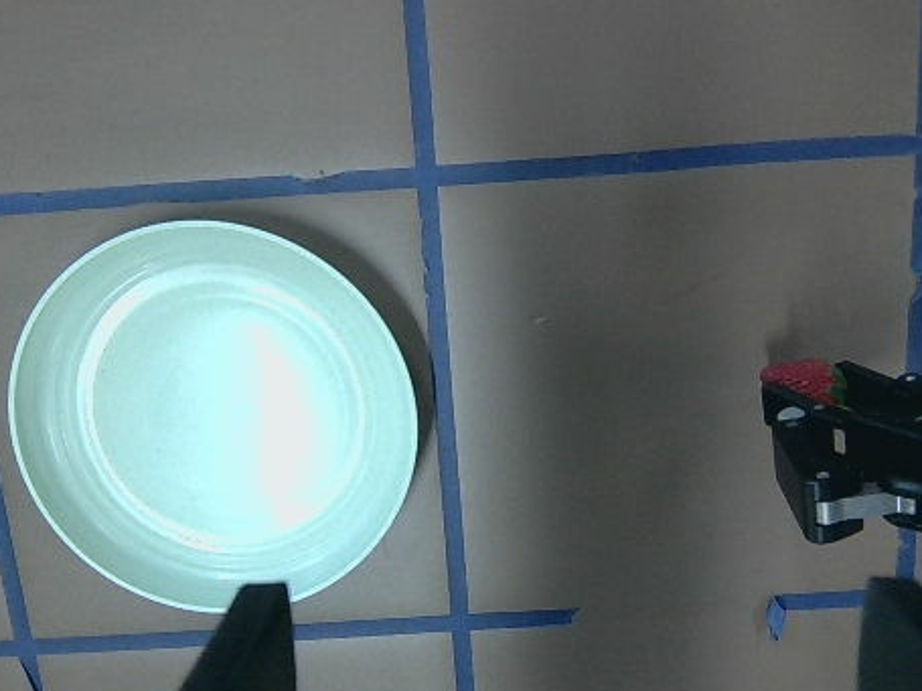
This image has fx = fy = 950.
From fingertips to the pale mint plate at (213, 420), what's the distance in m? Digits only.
0.354
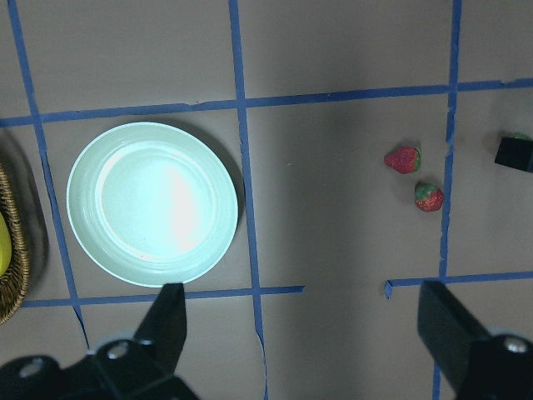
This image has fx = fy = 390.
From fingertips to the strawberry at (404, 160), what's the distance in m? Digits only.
0.312
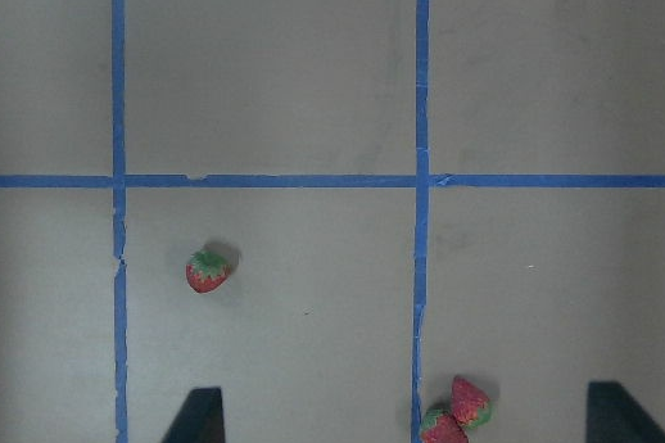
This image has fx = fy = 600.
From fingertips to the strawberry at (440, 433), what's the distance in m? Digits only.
0.339
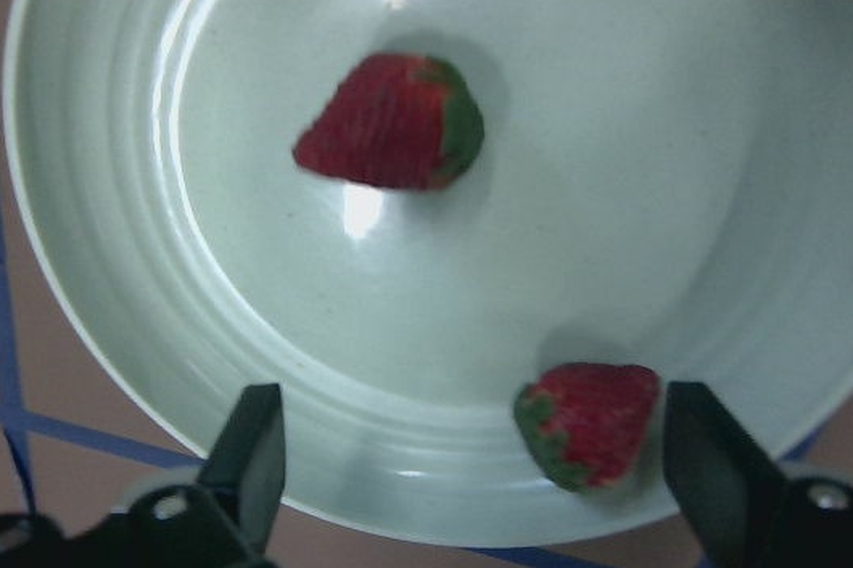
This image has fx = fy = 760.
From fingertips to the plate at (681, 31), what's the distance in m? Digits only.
0.089
